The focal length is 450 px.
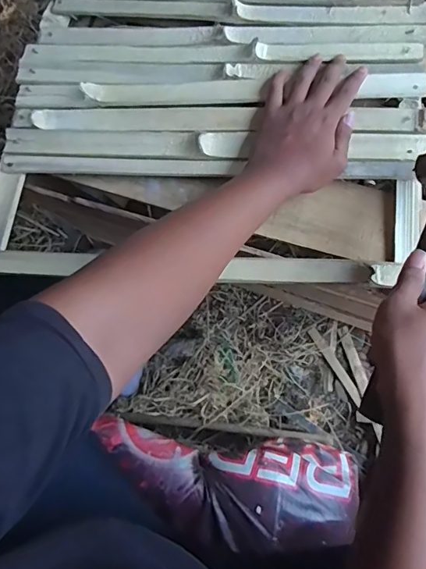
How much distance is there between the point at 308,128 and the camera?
46.5 centimetres

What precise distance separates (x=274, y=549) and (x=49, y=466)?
1.215ft

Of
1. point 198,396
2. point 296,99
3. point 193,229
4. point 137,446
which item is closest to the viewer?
point 193,229

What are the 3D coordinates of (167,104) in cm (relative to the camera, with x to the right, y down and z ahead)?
(-5.5, -21.8, 52.8)

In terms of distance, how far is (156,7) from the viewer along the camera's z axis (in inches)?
22.08

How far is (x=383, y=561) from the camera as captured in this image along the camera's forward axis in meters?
0.333

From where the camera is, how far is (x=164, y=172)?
1.734 ft

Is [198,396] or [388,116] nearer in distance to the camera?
[388,116]

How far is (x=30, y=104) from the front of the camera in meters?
0.546

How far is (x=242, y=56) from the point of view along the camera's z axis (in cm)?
52.3

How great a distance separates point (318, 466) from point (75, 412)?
40.7cm

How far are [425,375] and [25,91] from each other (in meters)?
0.537

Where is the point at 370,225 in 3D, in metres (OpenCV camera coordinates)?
(0.182, -0.068, 0.503)

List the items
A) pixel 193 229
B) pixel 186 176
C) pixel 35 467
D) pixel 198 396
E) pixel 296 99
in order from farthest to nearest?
pixel 198 396, pixel 186 176, pixel 296 99, pixel 193 229, pixel 35 467

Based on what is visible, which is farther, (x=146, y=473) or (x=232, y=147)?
(x=146, y=473)

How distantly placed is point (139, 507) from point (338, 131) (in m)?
0.486

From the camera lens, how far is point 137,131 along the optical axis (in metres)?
0.530

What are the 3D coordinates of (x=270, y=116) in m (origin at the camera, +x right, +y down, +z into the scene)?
(0.064, -0.188, 0.482)

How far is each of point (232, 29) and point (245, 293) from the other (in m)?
0.468

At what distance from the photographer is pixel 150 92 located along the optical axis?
0.533 metres

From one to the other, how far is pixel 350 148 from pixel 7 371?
401 millimetres

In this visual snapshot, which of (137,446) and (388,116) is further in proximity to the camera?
(137,446)

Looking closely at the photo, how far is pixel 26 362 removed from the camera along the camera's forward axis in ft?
0.896
